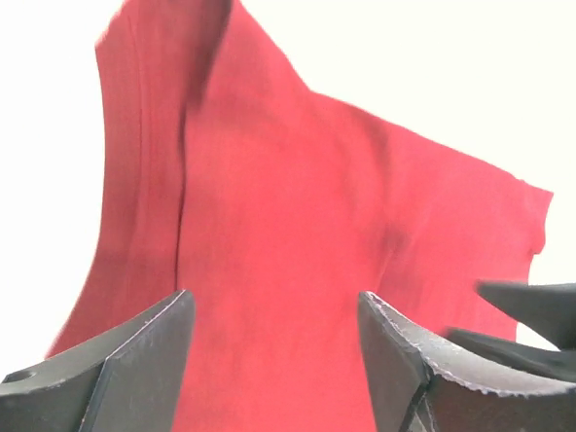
the cloth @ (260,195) approach-axis distance ahead of gripper - 11 centimetres
